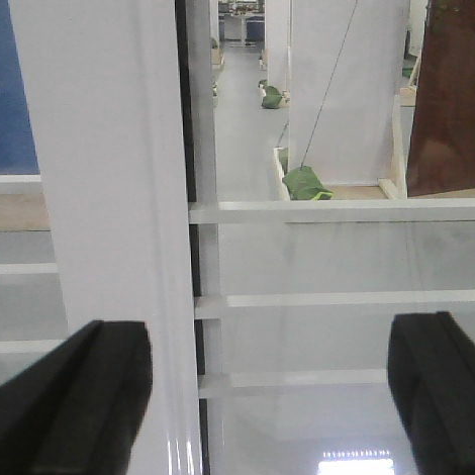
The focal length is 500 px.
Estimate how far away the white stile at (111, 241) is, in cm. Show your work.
Actual span ≈ 8.2 cm
Edge pixels: (53, 246), (188, 236)
Apparent span = √((188 - 53)² + (246 - 236)²) = 135 px
Distance = focal length · actual span / apparent span = 500 · 8.2 / 135 = 30.4 cm
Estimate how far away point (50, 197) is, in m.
0.286
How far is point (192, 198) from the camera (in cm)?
29.8
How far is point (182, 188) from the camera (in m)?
0.285
